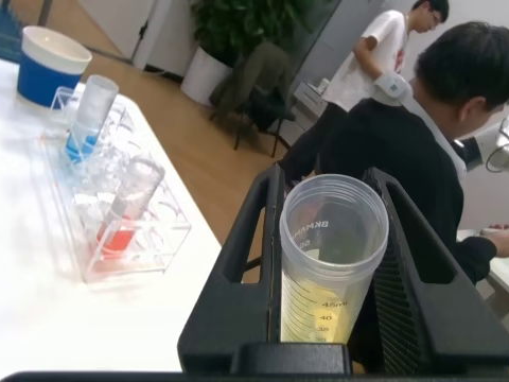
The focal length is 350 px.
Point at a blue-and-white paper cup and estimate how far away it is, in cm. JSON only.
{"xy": [56, 58], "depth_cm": 44.0}
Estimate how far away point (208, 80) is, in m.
2.89
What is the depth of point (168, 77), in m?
3.03
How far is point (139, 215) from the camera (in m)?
0.32
